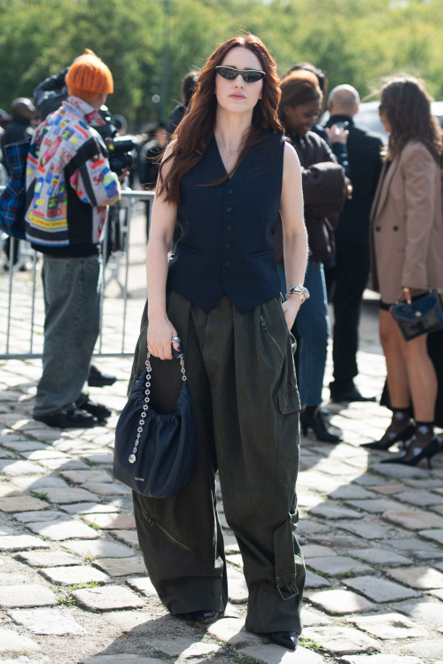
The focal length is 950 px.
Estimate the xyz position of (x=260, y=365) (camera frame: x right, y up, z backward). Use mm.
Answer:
(128, -107, -3062)

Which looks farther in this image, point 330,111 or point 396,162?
point 330,111

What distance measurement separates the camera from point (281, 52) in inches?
2112

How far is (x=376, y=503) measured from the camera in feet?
15.8

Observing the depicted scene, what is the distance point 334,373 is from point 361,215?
3.84ft

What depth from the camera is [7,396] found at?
6414 millimetres

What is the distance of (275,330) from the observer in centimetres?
313

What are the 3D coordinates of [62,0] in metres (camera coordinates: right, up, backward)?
(-8.24, 17.19, -49.06)

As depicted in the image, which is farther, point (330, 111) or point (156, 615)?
point (330, 111)

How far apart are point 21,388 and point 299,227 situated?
12.5ft

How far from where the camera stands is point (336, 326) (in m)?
7.14

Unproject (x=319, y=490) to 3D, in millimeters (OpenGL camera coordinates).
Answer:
(511, -829, -4938)

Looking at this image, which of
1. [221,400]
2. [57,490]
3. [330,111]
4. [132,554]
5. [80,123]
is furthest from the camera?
[330,111]

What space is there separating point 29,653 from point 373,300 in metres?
9.65

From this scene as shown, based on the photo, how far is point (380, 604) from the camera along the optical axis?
359 centimetres

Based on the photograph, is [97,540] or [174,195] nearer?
[174,195]

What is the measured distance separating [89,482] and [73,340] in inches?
47.3

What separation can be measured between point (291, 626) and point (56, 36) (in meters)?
46.5

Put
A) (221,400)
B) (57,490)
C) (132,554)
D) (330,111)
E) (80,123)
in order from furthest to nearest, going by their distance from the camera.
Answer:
1. (330,111)
2. (80,123)
3. (57,490)
4. (132,554)
5. (221,400)

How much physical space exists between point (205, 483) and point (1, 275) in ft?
29.9

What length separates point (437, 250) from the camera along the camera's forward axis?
18.4ft

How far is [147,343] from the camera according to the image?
322 cm

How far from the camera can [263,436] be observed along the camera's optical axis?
121 inches
